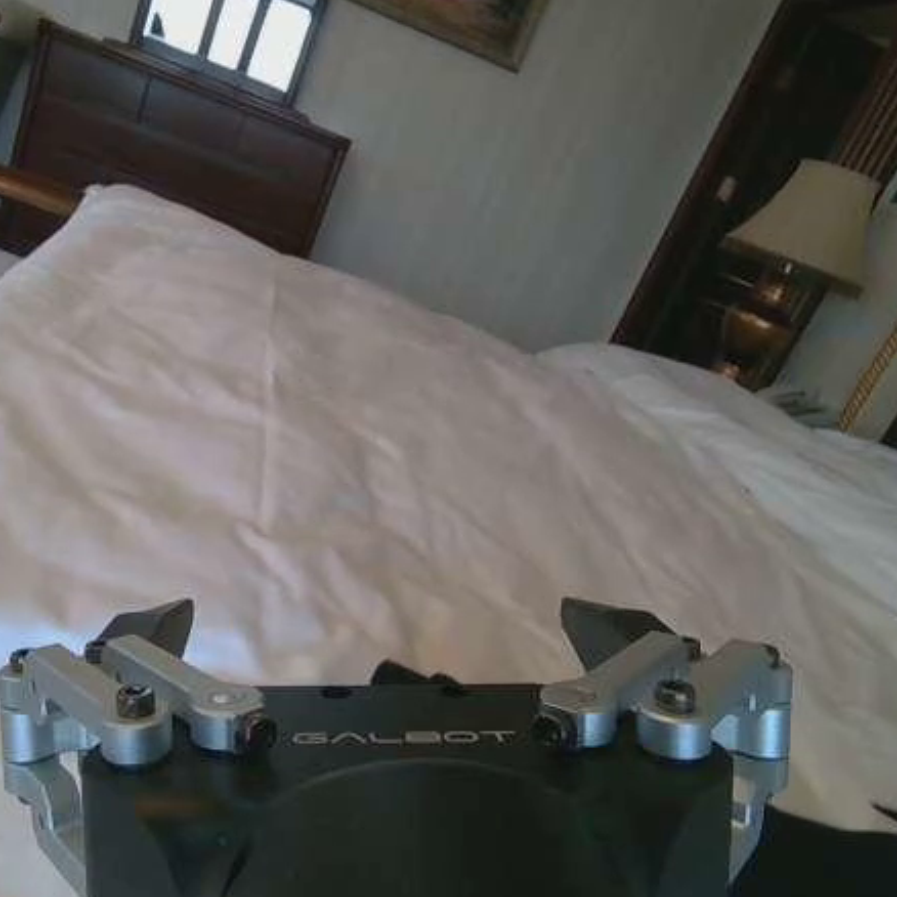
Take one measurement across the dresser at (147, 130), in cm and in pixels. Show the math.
True size ≈ 114.1 cm
Edges: (27, 92), (333, 189)
Apparent size = √((333 − 27)² + (189 − 92)²) = 321 px
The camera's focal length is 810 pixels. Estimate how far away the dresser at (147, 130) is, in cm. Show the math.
Distance = focal length × true size / apparent size = 810 × 114.1 / 321 = 287.9 cm
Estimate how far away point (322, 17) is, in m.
3.26
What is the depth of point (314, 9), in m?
3.23
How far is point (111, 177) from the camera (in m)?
2.98
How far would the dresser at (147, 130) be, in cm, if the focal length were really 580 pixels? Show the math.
Distance = focal length × true size / apparent size = 580 × 114.1 / 321 = 206.2 cm
